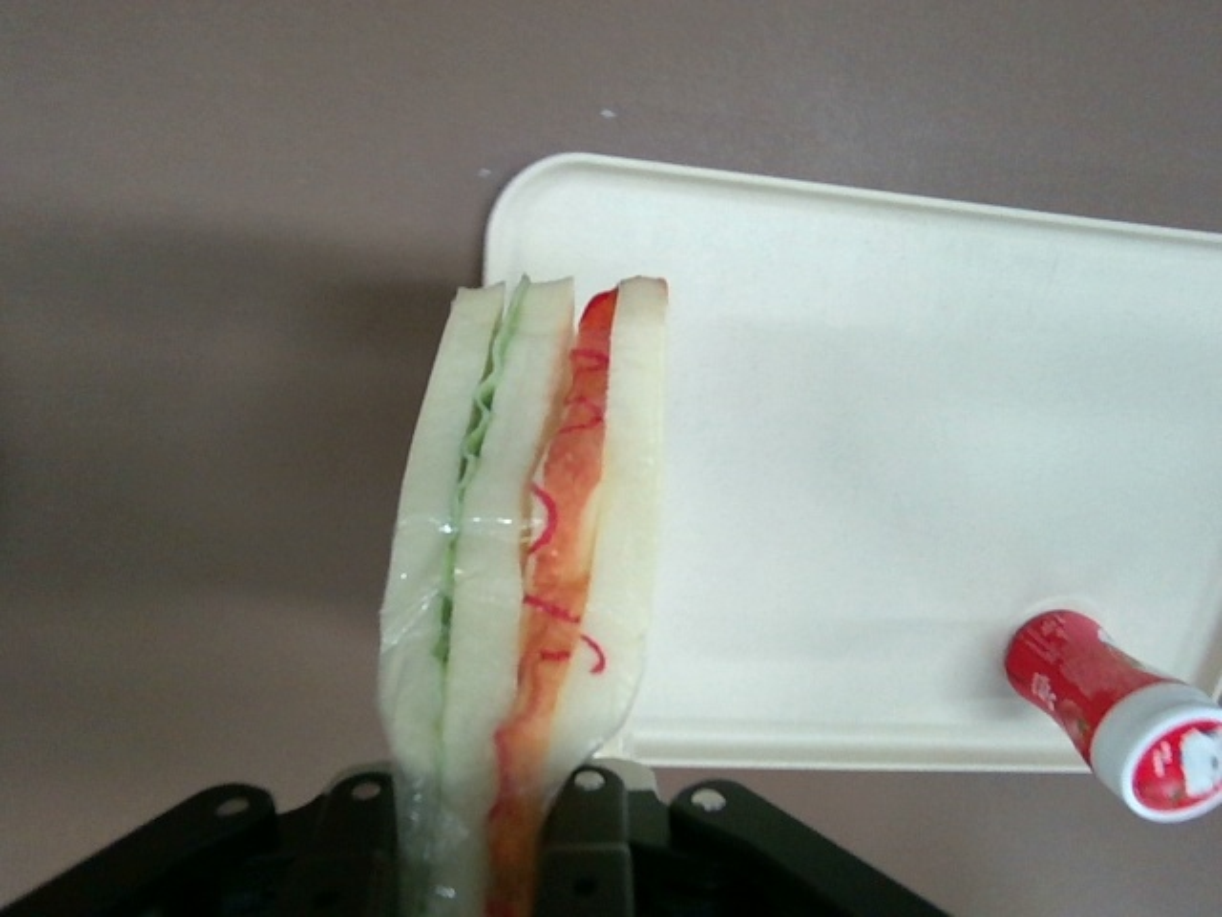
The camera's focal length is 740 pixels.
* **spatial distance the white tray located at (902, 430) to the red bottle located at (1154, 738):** 6.0 inches
